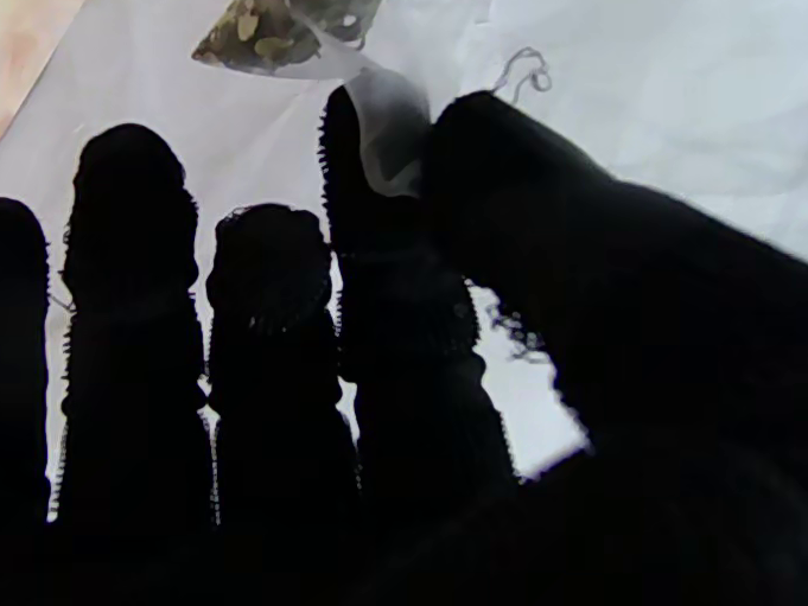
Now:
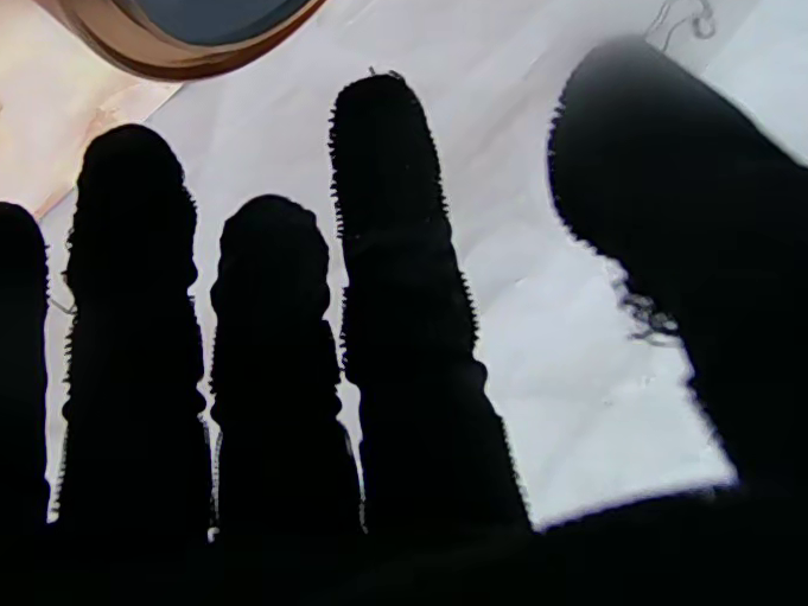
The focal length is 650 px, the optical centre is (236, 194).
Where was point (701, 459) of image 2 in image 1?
hidden
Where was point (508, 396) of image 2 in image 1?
hidden
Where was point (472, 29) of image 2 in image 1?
out of view
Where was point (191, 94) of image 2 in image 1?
out of view
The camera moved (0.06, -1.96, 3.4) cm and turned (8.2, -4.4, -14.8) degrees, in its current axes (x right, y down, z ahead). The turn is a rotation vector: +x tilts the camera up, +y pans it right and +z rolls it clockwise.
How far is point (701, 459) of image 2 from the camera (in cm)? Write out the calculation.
Match in image 1: hidden, so can't triangulate
Depth: about 27.1 cm
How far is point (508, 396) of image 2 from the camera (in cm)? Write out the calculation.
Match in image 1: hidden, so can't triangulate
Depth: about 30.2 cm
